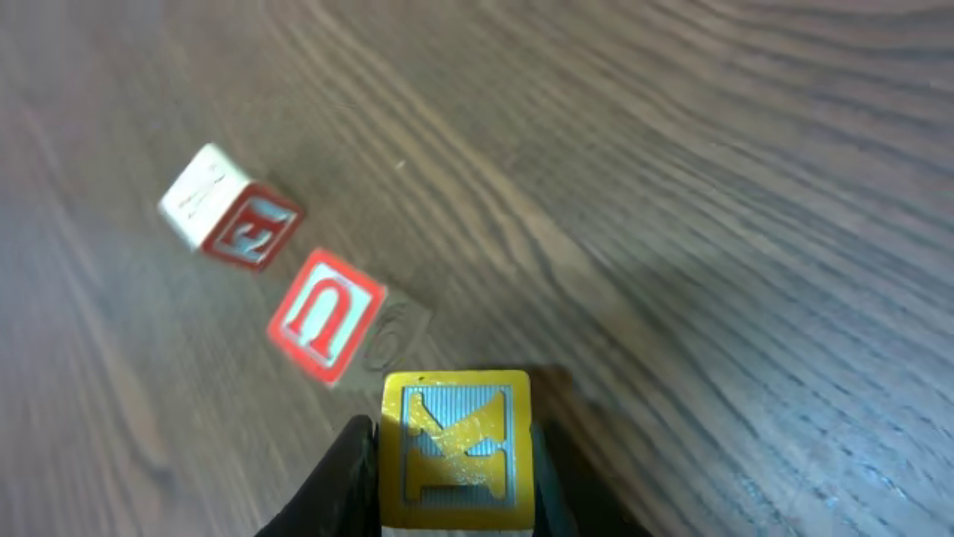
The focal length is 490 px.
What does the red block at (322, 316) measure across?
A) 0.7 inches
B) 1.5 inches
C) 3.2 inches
B)
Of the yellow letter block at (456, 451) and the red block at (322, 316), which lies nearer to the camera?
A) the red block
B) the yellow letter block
B)
